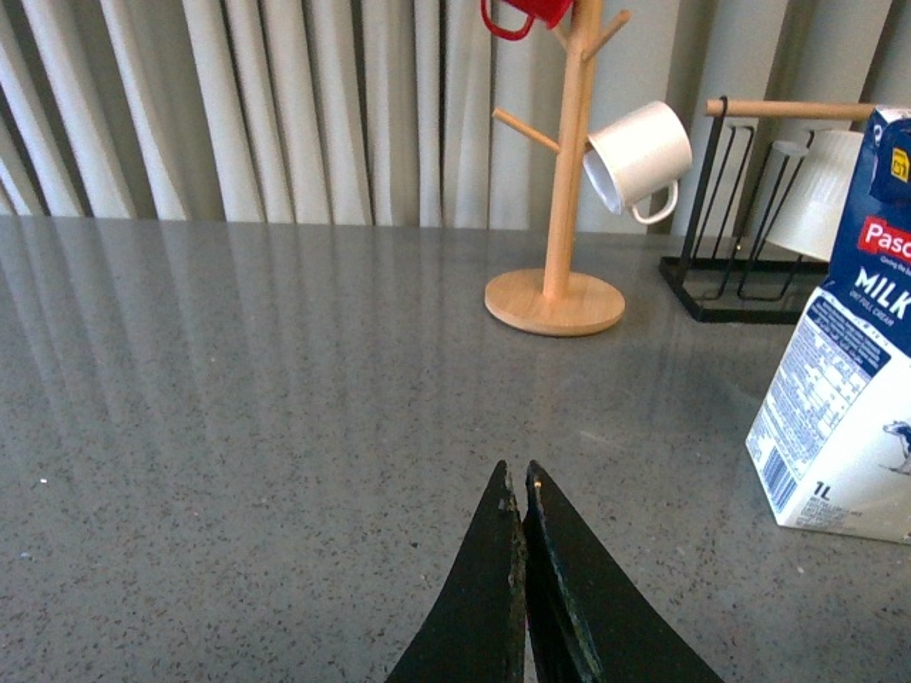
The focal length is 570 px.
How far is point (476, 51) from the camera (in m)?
0.614
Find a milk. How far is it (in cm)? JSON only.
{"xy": [843, 413], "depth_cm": 26.1}
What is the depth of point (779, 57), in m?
0.626
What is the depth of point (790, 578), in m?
0.269
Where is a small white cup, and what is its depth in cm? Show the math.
Position in the image: (639, 158)
Endpoints: (596, 192), (689, 143)
Size in the image = √((689 − 596)² + (192 − 143)²) = 105 px
Physical size ≈ 8.8 cm
Depth = focal length × physical size / size in the image = 570 × 8.8 / 105 = 47.8 cm
